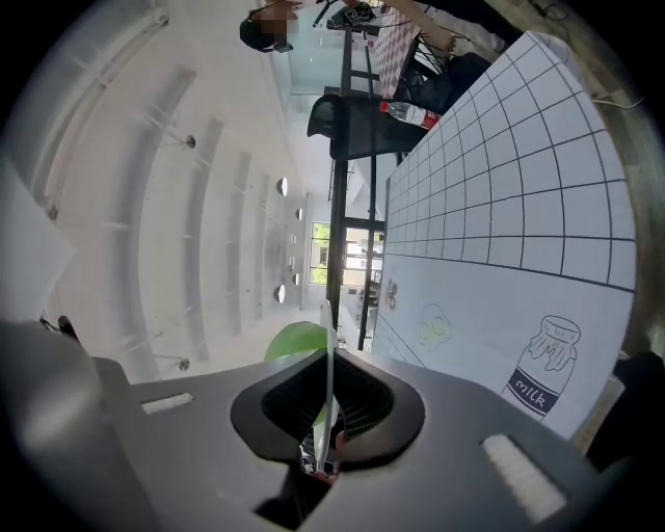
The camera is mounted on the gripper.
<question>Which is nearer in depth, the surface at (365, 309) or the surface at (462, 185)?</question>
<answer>The surface at (462, 185).</answer>
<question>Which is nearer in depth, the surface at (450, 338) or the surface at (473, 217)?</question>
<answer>The surface at (473, 217).</answer>
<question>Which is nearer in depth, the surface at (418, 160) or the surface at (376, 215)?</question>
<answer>The surface at (418, 160).</answer>
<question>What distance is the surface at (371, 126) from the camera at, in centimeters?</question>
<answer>61.5 cm.</answer>
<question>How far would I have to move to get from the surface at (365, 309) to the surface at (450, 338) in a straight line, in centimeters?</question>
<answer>61.1 cm.</answer>
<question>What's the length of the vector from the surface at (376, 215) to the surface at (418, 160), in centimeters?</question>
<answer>44.5 cm.</answer>
